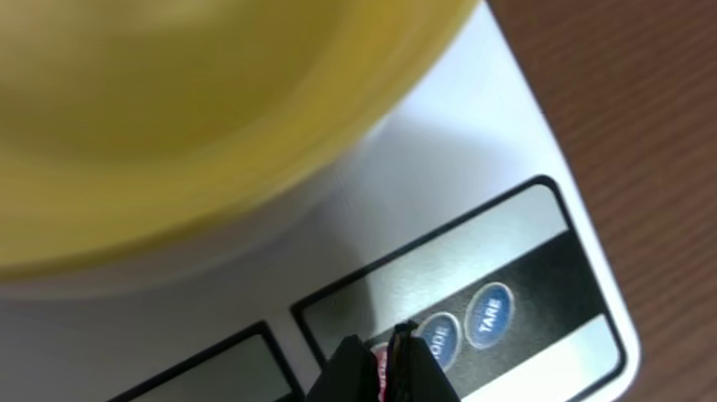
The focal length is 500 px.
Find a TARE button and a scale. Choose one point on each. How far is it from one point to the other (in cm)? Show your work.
TARE button: at (493, 303), depth ~ 11.6 cm
Scale: at (152, 378), depth ~ 10.0 cm
Difference in the image plane ~ 7.3 cm
Depth difference = 11.6 - 10.0 = 1.6 cm
Distance = sqrt(difference in the image plane**2 + depth difference**2) = sqrt(7.3**2 + 1.6**2) = 7.5 cm
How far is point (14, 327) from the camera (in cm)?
9.6
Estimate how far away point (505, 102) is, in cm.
11.8
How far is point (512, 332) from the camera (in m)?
0.117
